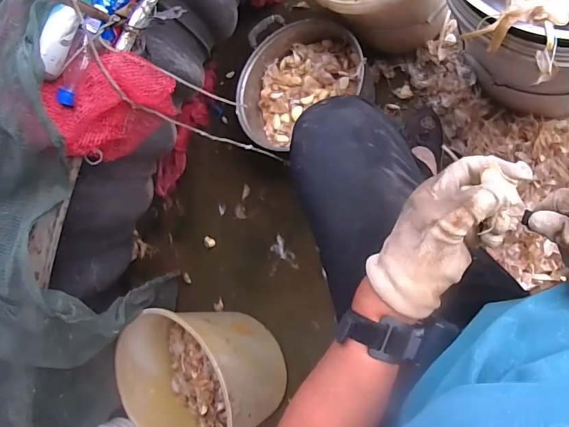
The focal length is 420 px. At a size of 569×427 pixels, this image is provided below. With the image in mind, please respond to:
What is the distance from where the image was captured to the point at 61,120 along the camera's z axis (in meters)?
0.478

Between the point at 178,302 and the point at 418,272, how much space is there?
2.943 feet

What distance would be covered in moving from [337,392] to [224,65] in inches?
37.89

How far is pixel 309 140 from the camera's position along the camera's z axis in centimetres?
41.7

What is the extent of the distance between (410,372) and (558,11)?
1.400 feet

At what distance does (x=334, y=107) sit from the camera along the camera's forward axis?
417 millimetres

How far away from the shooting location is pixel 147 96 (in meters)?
0.498

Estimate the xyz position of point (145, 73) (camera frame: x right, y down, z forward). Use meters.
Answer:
(-0.183, -0.170, 0.490)

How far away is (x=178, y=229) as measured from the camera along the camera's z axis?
1.113 meters

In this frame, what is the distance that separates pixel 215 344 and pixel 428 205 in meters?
0.558

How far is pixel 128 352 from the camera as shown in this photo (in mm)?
841

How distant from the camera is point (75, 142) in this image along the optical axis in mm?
484

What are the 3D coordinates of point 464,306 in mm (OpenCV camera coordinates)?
(167, 88, 363)

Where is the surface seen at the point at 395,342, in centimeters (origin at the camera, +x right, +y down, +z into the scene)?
(8.6, 10.3, 31.5)

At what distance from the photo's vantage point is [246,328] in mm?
873

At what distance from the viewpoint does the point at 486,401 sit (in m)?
0.222
